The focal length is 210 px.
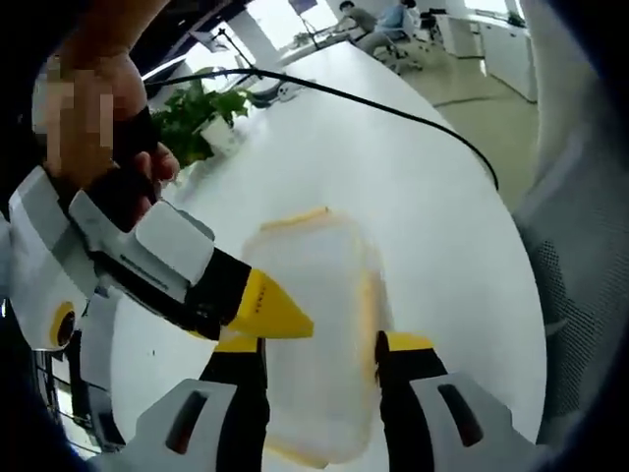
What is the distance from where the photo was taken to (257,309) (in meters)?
0.082

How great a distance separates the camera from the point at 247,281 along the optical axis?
8.4cm

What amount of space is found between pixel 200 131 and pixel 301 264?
49.0 cm

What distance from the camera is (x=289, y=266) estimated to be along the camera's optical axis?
23.7 centimetres

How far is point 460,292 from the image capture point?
0.469 ft

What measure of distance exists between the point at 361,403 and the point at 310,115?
520 mm

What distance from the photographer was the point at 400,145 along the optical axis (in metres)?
0.255

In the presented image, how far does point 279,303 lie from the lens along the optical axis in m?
0.093

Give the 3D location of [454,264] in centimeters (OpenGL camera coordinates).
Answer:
(12.0, -2.4, -15.7)

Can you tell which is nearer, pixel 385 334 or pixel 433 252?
pixel 385 334

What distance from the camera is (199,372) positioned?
0.709 feet

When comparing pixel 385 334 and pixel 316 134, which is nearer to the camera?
pixel 385 334

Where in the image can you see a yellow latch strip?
(366, 310)

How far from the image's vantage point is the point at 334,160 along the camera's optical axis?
298mm

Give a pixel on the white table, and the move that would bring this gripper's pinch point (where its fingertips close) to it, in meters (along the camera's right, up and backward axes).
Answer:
[413,187], offset (0.108, 0.106, -0.090)

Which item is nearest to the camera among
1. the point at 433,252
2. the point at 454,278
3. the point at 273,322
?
the point at 273,322

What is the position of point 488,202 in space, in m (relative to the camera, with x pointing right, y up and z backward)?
(0.176, 0.036, -0.162)

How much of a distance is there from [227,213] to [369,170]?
264mm

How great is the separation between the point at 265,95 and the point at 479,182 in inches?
28.71
